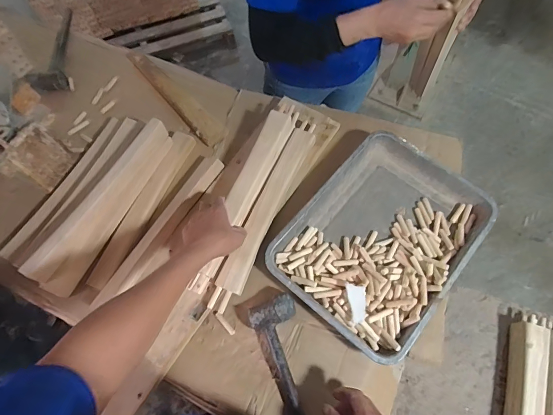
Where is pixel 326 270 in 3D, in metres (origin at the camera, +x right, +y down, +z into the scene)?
(0.092, 0.116, 0.648)

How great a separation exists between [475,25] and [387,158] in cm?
171.2

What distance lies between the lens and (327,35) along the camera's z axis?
26.26 inches

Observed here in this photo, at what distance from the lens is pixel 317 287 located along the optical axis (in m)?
0.625

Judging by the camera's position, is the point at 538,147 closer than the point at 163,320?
No

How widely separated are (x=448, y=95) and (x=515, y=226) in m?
0.733

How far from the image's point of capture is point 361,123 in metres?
0.825

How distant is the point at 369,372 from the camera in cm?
60.2

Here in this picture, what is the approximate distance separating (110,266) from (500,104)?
192.0 centimetres

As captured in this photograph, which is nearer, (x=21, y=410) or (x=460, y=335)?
(x=21, y=410)

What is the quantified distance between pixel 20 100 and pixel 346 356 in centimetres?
77.0

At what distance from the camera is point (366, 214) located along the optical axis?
0.711m

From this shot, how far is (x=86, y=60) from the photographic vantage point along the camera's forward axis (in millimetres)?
907

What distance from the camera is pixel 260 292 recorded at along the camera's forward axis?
2.182 ft

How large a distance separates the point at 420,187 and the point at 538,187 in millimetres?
1185

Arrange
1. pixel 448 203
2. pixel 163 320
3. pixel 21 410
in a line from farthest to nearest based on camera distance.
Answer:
pixel 448 203 → pixel 163 320 → pixel 21 410

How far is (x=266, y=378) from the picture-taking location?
60.7 centimetres

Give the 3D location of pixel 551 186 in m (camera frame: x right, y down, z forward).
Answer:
(1.221, -0.092, 1.548)

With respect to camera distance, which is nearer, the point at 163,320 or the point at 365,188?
the point at 163,320

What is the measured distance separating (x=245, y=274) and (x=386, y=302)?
10.11 inches

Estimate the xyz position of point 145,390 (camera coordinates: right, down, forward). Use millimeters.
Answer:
(-220, 308, 586)

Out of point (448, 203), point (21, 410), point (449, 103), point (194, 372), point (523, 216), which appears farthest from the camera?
point (449, 103)

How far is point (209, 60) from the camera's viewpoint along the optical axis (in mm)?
1947
